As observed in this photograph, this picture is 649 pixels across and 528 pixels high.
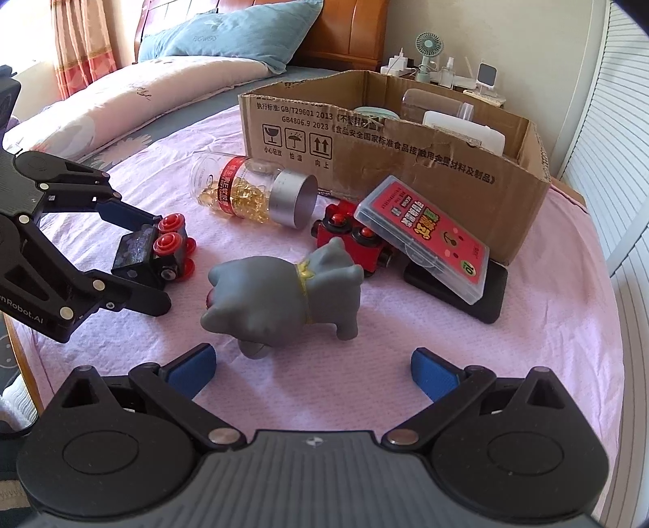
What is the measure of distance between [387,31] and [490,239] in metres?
1.254

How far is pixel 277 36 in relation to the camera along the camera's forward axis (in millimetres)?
822

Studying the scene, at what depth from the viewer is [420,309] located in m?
0.175

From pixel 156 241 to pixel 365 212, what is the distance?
0.128m

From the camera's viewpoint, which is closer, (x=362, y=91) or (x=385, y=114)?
(x=385, y=114)

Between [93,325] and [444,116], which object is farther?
[444,116]

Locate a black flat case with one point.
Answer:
(486, 293)

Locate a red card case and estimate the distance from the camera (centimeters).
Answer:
(422, 235), 16.4 centimeters

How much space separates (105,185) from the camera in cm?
18.2

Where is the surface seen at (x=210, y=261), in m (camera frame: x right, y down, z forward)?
(-0.070, -0.012, 0.198)

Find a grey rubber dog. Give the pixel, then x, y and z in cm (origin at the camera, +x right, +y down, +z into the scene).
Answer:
[283, 293], at (-1.2, 0.6, 12.3)

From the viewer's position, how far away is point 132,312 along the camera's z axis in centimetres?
16.8

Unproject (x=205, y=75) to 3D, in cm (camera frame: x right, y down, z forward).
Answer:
(-31.0, -58.1, 67.9)

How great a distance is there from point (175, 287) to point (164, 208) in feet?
0.322

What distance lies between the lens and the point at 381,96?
1.233ft

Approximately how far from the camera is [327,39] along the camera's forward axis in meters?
0.919

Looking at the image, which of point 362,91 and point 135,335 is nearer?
point 135,335

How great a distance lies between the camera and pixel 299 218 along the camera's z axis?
0.669 ft

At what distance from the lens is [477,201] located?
17.2 cm

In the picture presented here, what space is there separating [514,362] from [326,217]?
148 mm
